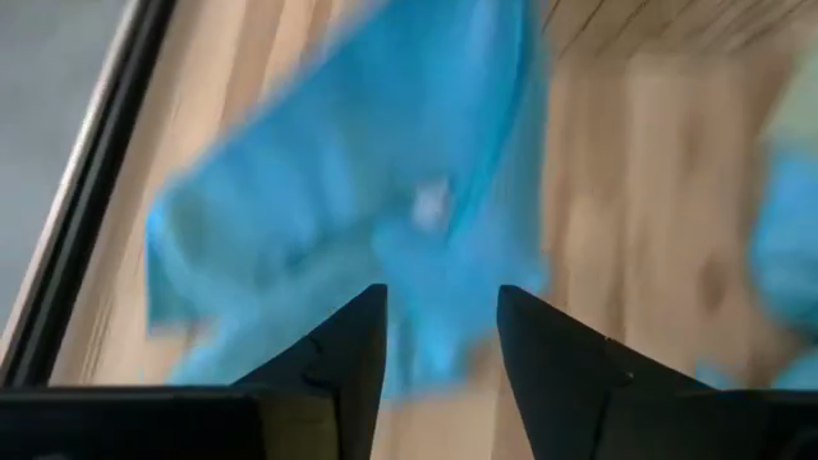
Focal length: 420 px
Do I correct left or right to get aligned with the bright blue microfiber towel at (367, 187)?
left
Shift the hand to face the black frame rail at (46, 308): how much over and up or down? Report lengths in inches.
10.2 left, 3.5 down
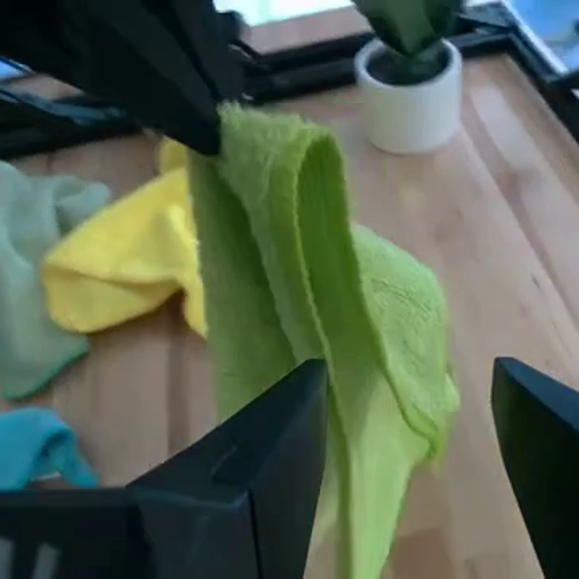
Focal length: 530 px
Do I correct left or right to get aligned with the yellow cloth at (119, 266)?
left
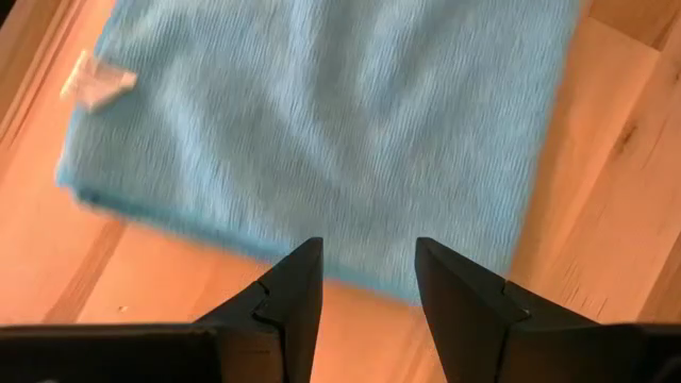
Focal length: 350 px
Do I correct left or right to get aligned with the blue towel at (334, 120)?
left
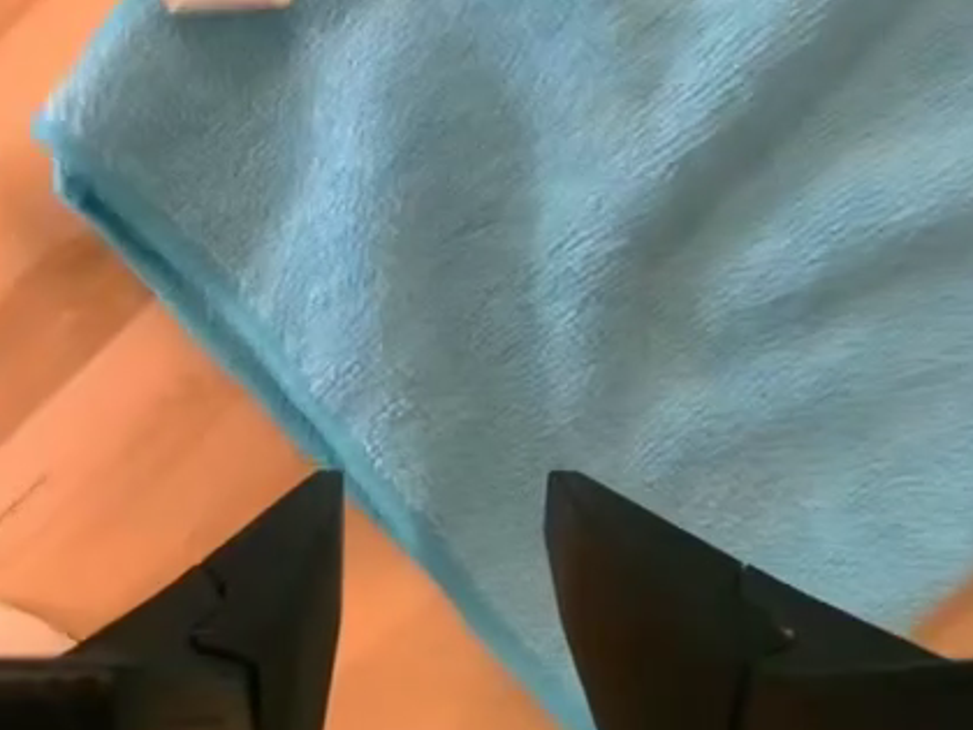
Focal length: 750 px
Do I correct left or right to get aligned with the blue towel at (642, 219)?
right
